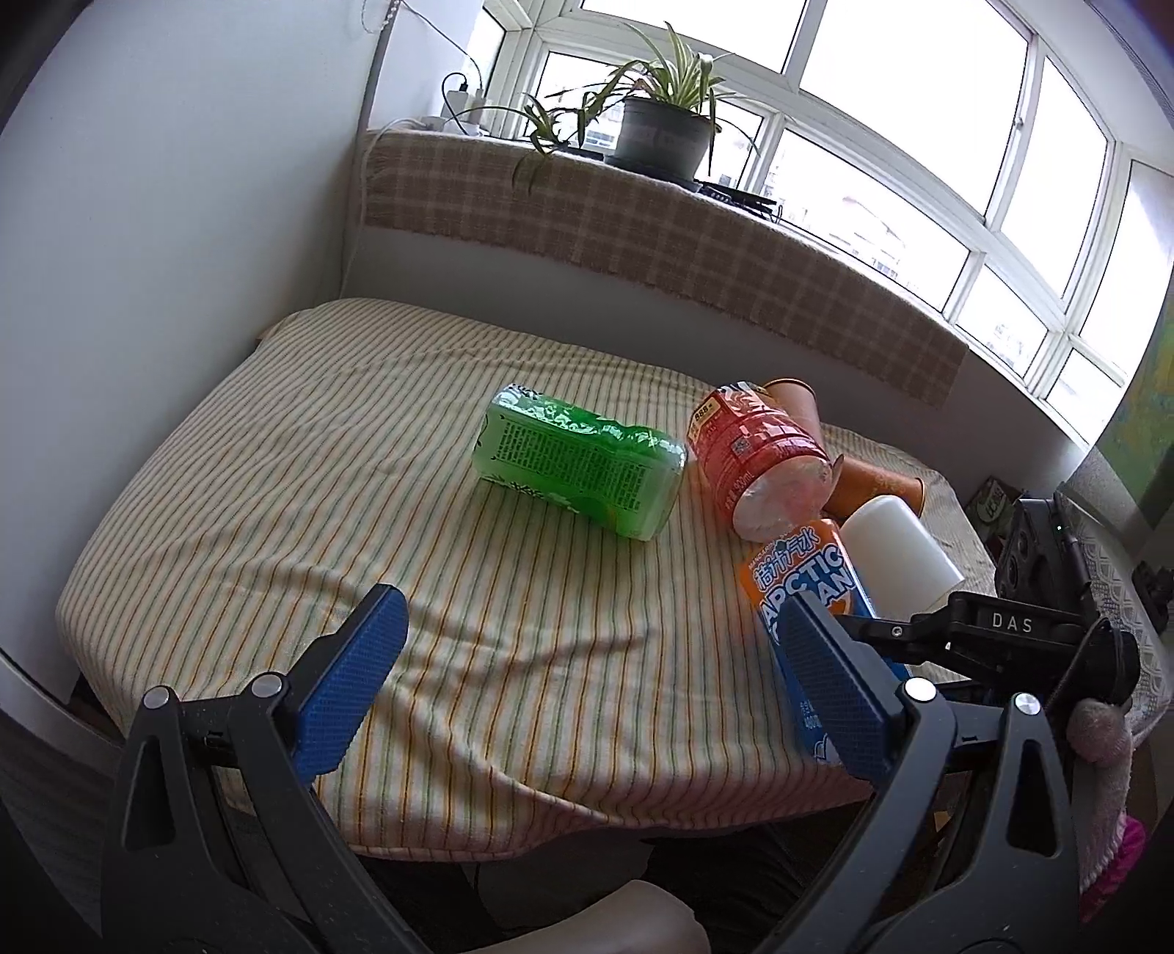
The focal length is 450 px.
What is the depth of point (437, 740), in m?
0.153
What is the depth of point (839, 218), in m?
1.088
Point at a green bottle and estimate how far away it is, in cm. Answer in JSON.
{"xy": [540, 445], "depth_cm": 25.2}
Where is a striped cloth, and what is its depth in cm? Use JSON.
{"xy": [580, 677], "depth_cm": 19.9}
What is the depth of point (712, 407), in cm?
32.4
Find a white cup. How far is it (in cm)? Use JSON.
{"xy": [907, 574], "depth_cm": 24.4}
